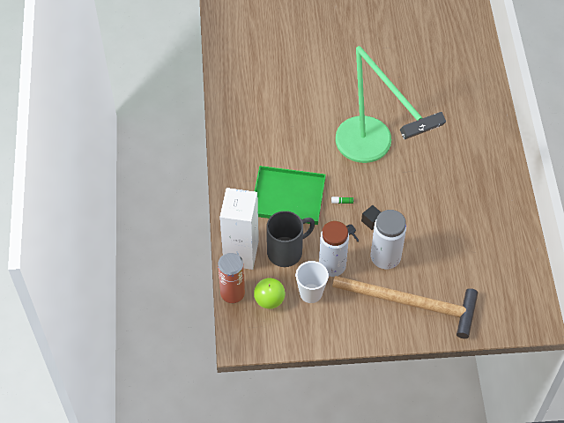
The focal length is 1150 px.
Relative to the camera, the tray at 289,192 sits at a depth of 2.7 m.
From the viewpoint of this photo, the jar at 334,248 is 2.4 m away.
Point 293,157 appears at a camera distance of 2.7 m.
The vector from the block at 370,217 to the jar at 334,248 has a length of 0.2 m.
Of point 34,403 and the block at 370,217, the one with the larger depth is point 34,403.
